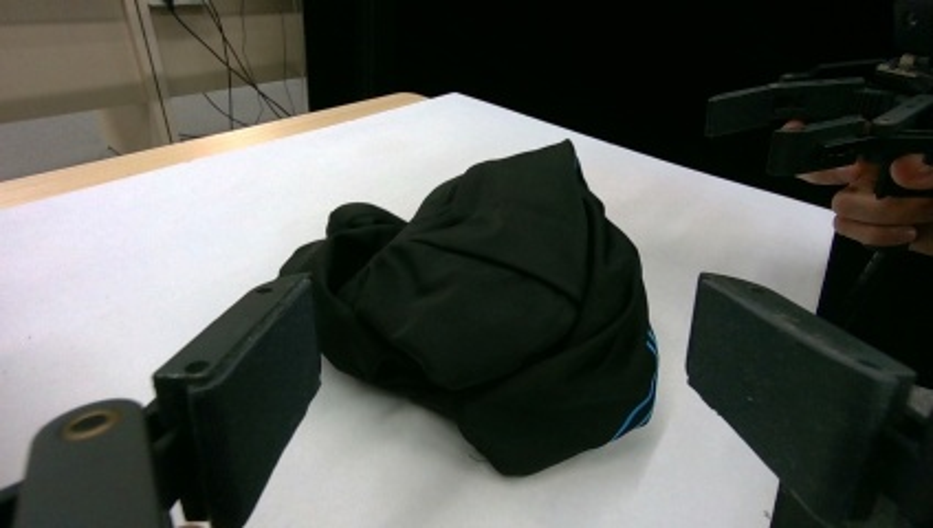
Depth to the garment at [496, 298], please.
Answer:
It's roughly 20.6 cm from the lens.
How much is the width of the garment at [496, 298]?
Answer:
Around 14.8 cm, I'd say.
